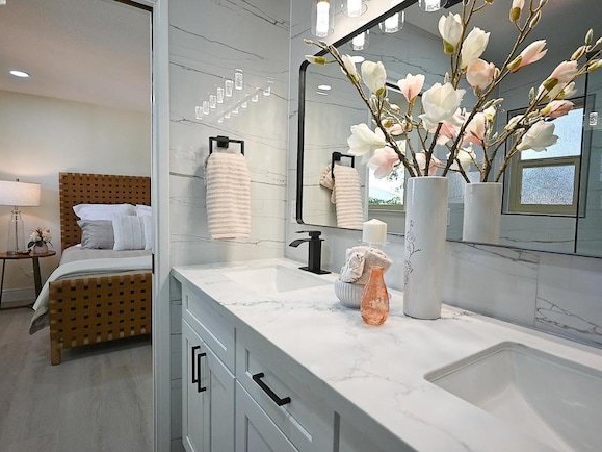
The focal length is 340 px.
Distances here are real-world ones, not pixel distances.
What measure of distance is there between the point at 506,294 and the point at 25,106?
5.07 meters

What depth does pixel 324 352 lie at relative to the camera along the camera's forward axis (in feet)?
2.20

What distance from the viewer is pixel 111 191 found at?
4435mm

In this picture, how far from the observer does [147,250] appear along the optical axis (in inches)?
147

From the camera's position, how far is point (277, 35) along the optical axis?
1.78 m

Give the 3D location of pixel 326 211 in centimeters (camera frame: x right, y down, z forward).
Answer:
(13, -7, 161)

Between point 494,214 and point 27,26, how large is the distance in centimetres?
315

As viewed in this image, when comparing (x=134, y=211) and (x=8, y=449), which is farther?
(x=134, y=211)

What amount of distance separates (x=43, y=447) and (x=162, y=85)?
1.87 meters

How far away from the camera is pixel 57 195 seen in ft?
13.7

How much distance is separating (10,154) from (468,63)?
16.0ft

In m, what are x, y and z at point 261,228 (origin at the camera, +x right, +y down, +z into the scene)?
(-0.21, 0.01, 1.80)

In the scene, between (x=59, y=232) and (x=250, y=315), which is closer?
(x=250, y=315)

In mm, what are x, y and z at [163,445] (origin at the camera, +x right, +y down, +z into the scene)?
(-636, 1016, 1586)

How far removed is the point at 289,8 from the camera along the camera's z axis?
1812 millimetres

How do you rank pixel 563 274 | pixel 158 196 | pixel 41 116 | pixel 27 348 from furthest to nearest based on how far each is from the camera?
pixel 41 116 > pixel 27 348 > pixel 158 196 > pixel 563 274

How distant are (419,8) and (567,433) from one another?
4.07 feet

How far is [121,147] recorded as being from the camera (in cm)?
450

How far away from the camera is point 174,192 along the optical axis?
1.57m

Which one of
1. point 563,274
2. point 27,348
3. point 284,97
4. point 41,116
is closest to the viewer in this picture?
point 563,274

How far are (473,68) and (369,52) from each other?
72 cm

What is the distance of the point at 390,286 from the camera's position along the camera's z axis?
3.97 ft

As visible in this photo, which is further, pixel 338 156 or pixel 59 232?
pixel 59 232
